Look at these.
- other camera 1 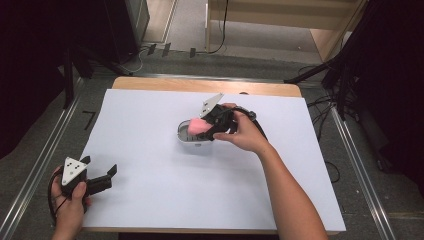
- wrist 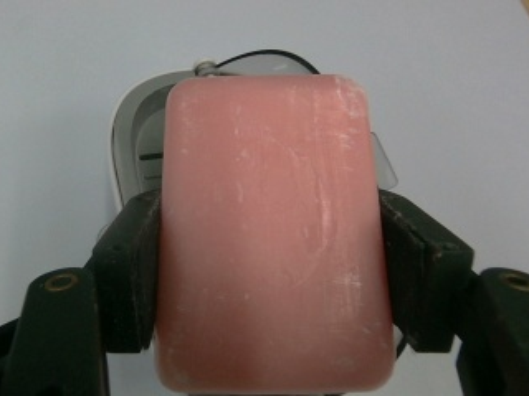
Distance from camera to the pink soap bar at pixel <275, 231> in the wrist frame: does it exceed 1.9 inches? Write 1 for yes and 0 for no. 1
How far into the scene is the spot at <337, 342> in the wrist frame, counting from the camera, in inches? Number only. 3.0
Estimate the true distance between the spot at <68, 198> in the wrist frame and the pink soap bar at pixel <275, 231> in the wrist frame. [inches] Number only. 4.9
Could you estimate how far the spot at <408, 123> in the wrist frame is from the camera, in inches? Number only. 8.2
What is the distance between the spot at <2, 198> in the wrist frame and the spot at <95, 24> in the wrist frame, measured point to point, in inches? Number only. 4.5
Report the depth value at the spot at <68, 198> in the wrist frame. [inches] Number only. 6.4
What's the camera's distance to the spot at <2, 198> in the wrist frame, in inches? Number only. 6.2
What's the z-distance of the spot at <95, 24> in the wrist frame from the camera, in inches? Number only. 7.9
